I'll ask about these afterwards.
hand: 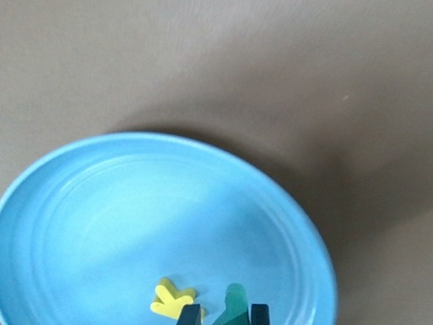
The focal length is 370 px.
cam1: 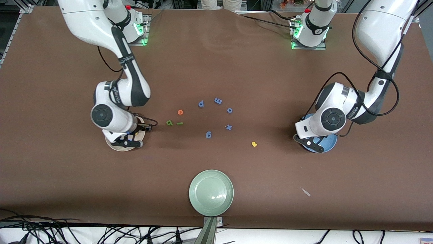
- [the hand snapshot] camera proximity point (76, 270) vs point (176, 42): Point (176, 42)
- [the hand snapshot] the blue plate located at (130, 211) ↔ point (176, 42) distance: 9.4 centimetres
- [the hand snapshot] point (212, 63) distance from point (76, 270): 14.8 centimetres
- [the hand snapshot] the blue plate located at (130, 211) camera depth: 21.1 centimetres
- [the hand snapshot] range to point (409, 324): 21.4 centimetres
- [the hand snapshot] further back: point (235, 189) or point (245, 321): Point (235, 189)
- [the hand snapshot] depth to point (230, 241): 20.8 centimetres
